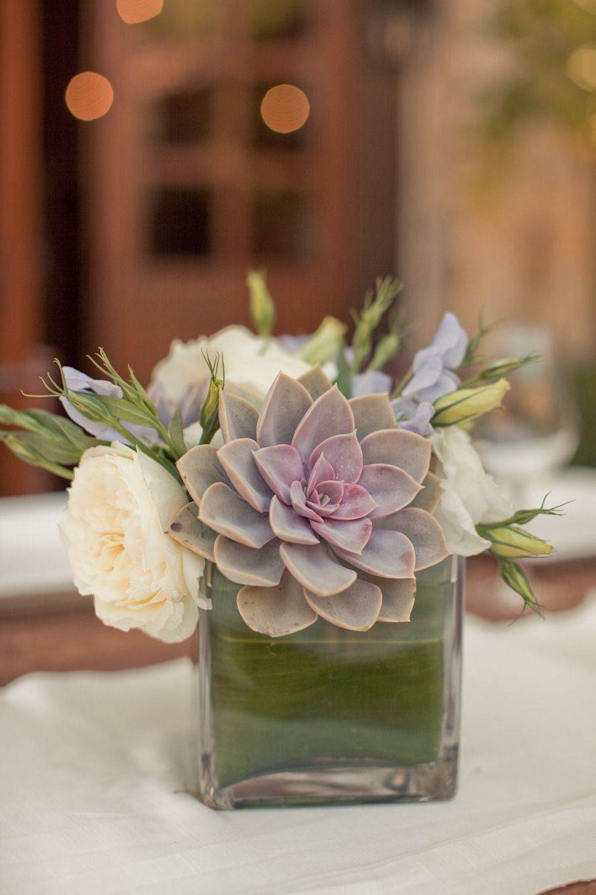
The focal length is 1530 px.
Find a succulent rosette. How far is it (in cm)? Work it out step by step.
Location: (314, 508)
Opposite edges: (220, 422), (413, 581)
Apparent size = √((413 - 220)² + (581 - 422)²) = 250 px
Real size ≈ 11.0 cm
Depth = focal length · real size / apparent size = 1530 · 11.0 / 250 = 67.3 cm
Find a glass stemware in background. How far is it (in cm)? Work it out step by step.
Location: (529, 418)
Opposite edges: (526, 506), (532, 325)
Apparent size = √((532 - 526)² + (506 - 325)²) = 181 px
Real size ≈ 13.0 cm
Depth = focal length · real size / apparent size = 1530 · 13.0 / 181 = 109.9 cm
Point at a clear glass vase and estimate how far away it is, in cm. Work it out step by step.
Location: (330, 703)
Opposite edges: (200, 728), (459, 680)
Apparent size = √((459 - 200)² + (728 - 680)²) = 263 px
Real size ≈ 12.3 cm
Depth = focal length · real size / apparent size = 1530 · 12.3 / 263 = 71.6 cm
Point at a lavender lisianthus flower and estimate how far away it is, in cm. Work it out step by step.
Location: (438, 362)
Opposite edges: (418, 403), (458, 320)
Apparent size = √((458 - 418)² + (403 - 320)²) = 92 px
Real size ≈ 4.4 cm
Depth = focal length · real size / apparent size = 1530 · 4.4 / 92 = 73.2 cm
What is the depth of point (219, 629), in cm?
70.0
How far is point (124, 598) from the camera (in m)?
0.672
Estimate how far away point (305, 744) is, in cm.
71.1
